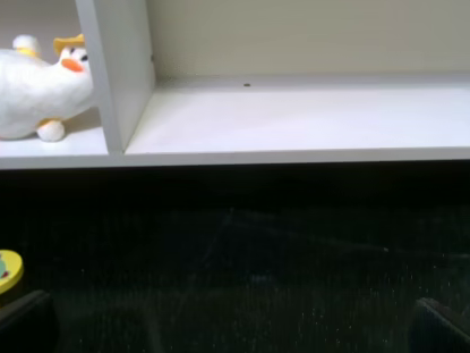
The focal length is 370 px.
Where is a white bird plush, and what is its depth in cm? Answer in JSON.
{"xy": [26, 93], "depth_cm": 31.1}
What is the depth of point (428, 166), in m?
0.44
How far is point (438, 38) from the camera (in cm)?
43.5
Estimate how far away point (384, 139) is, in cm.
32.4
